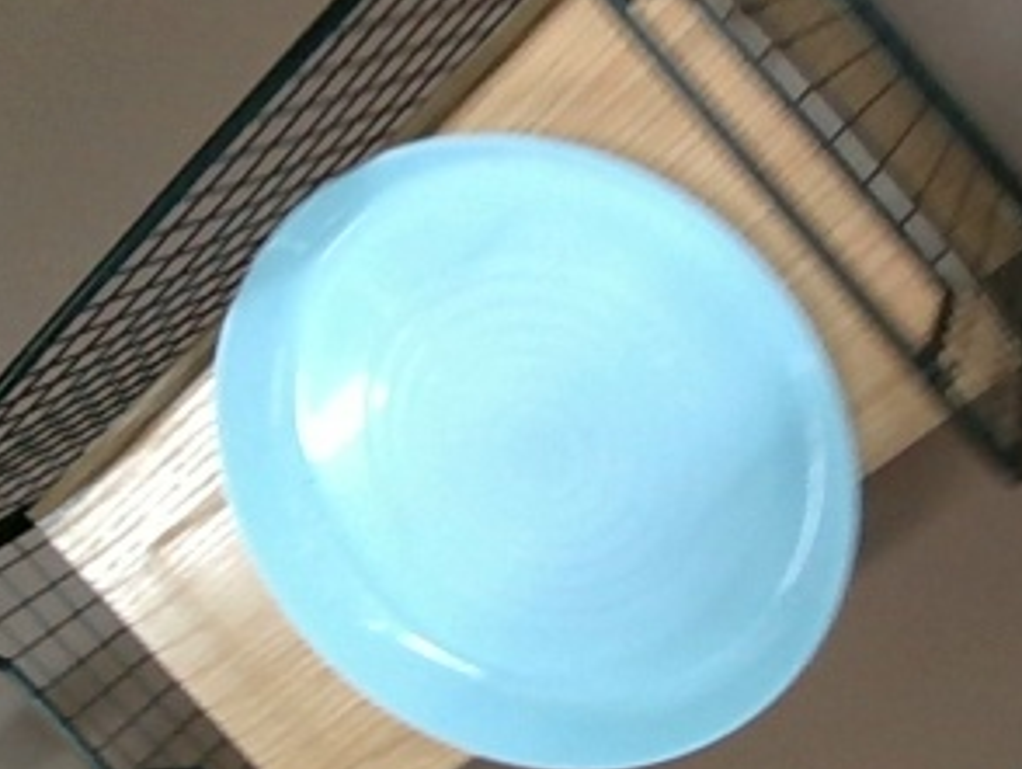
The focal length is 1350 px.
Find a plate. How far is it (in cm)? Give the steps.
Pixel: (544, 481)
Opposite edges: (389, 155), (686, 750)
Apparent size = √((686 - 389)² + (750 - 155)²) = 665 px
Actual size ≈ 16.2 cm
Depth = focal length × actual size / apparent size = 1350 × 16.2 / 665 = 32.9 cm
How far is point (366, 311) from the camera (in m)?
0.333
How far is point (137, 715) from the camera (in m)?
0.652
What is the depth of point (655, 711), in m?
0.338
